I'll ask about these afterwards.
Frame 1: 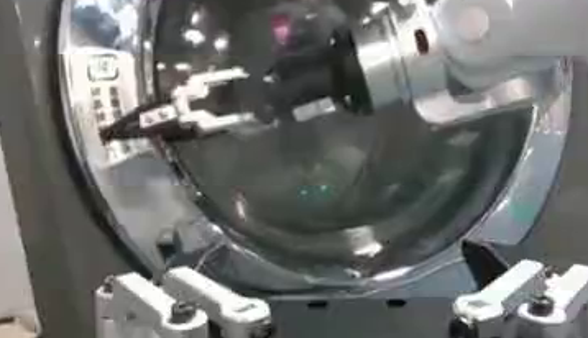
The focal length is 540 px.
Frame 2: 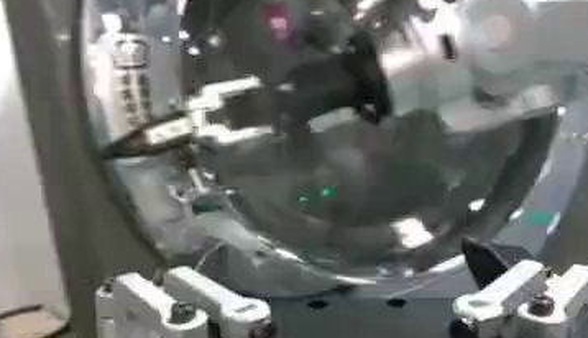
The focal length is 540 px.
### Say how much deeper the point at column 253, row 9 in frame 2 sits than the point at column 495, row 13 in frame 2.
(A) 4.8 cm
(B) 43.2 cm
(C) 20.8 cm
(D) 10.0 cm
(C) 20.8 cm

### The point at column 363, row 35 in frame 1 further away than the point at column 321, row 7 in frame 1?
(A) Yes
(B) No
(B) No

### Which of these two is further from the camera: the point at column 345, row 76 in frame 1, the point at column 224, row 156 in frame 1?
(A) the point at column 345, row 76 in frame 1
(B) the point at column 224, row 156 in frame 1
(B) the point at column 224, row 156 in frame 1

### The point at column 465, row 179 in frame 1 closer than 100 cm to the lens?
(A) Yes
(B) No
(A) Yes

